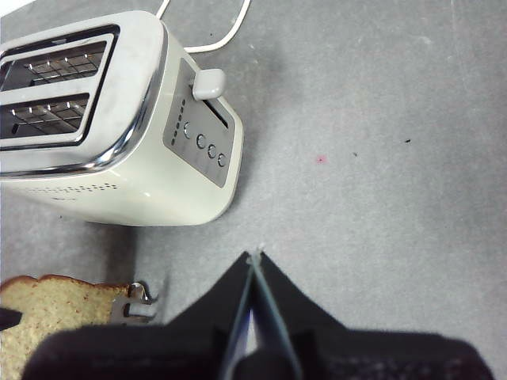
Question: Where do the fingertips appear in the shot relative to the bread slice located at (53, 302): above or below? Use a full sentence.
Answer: In the shot, the fingertips are above the bread slice located at (53, 302).

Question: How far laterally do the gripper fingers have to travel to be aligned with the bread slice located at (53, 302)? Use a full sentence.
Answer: The horizontal offset in the image from the tool tip to the bread slice located at (53, 302) is 0.170 m left.

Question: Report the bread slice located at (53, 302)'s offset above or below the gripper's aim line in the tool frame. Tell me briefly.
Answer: Go 0.124 m down.

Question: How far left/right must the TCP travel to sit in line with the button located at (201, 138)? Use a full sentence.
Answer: For the fingers to line up with the button located at (201, 138), the hand should shift 0.052 m left.

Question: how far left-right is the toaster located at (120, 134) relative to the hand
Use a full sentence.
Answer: The side offset from the fingertips to the toaster located at (120, 134) works out to 0.098 m left.

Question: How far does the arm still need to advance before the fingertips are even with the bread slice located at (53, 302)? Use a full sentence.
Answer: The gripper's remaining advance to be level with the bread slice located at (53, 302) is 0.128 m.

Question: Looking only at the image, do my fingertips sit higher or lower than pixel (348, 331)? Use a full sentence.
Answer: The fingertips are higher in the image.

